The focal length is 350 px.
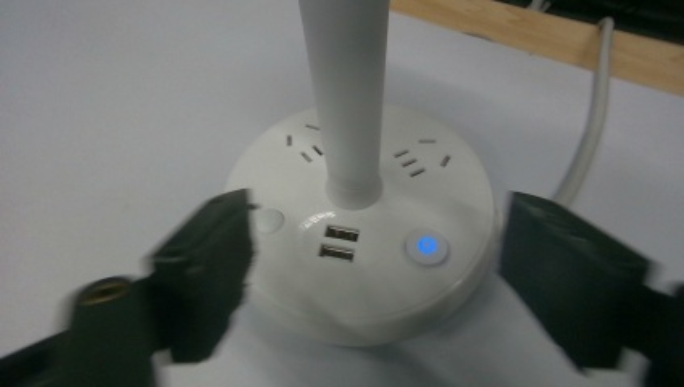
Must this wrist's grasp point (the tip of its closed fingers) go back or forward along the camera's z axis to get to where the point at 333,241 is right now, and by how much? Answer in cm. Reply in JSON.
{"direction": "forward", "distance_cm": 2.3}

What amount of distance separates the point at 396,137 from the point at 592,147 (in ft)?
0.370

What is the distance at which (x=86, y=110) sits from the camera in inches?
9.38

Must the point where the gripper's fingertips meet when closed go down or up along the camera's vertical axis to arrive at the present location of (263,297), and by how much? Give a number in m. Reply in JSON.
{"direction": "down", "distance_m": 0.031}

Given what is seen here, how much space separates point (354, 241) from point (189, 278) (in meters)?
0.079

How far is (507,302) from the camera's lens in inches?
5.80

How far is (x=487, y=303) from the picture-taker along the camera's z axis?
0.484ft

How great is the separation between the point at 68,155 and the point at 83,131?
0.83 inches

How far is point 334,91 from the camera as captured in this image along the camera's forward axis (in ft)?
0.331

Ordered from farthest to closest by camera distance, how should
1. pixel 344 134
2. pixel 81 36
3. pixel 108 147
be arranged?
pixel 81 36, pixel 108 147, pixel 344 134

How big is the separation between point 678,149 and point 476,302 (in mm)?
148

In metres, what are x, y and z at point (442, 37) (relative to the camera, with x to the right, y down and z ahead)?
(0.077, -0.117, 0.264)

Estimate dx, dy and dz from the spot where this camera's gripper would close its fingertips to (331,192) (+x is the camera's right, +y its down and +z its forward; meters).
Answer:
(-0.013, -0.007, 0.031)

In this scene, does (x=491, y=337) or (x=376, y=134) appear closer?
(x=376, y=134)

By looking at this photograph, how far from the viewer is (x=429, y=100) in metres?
0.223

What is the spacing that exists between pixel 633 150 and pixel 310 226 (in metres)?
0.182

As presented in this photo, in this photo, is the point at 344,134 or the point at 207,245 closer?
the point at 207,245

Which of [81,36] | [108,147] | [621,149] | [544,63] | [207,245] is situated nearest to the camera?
[207,245]

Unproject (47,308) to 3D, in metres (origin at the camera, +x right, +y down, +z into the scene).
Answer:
(-0.133, 0.052, 0.157)

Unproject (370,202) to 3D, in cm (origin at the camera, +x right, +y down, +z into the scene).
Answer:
(1.2, 0.4, 14.3)

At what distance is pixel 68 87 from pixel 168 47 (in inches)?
3.03

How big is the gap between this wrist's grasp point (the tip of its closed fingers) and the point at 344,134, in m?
0.027

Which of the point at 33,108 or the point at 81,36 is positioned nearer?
the point at 33,108

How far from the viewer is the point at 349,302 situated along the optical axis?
0.400ft

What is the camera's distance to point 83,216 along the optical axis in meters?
0.186

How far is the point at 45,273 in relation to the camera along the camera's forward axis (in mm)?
168

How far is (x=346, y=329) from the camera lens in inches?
4.73
